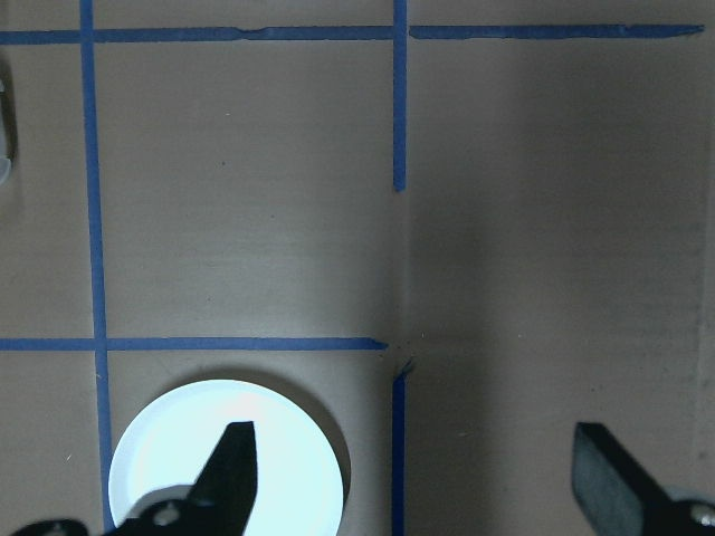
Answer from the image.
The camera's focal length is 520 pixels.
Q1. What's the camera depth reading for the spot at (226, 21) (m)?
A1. The camera sees the spot at (226, 21) at a depth of 0.388 metres.

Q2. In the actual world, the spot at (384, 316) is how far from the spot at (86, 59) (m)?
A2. Straight-line distance, the spot at (384, 316) to the spot at (86, 59): 0.301 metres.

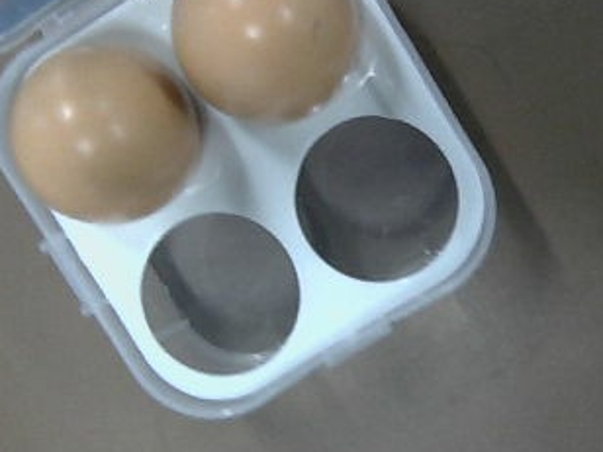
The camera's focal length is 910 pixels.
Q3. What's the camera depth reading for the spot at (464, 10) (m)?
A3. The camera sees the spot at (464, 10) at a depth of 0.238 metres.

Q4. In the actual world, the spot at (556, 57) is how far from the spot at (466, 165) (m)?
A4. Straight-line distance, the spot at (556, 57) to the spot at (466, 165): 0.044 metres.

